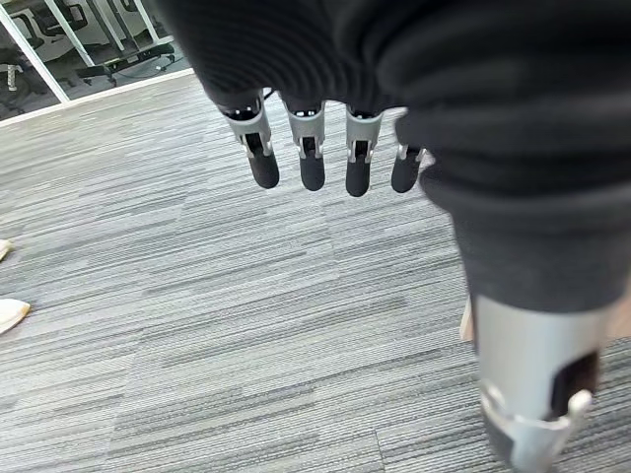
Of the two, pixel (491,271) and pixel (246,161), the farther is pixel (246,161).
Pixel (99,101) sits 146.9 centimetres from the camera.
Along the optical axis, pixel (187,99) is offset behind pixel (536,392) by 125.8 centimetres.
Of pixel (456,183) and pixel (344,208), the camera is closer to pixel (456,183).
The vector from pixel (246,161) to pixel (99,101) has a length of 110.6 centimetres.
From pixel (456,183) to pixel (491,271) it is 1.9 centimetres.
